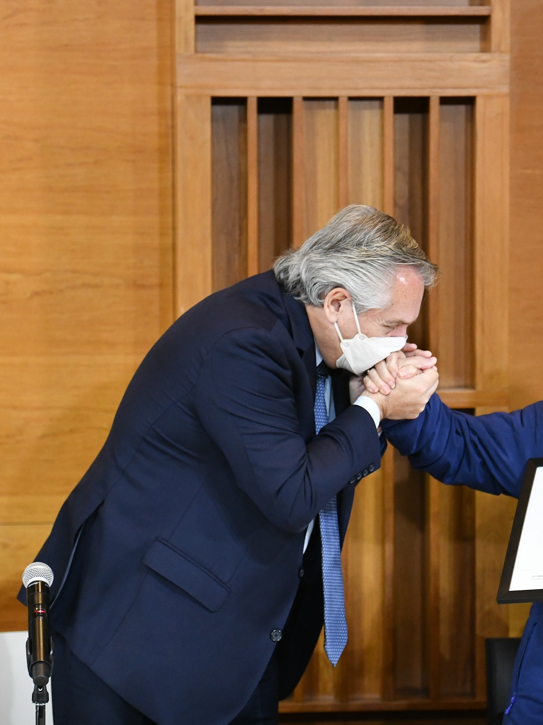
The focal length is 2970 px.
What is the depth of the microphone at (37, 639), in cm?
459.0
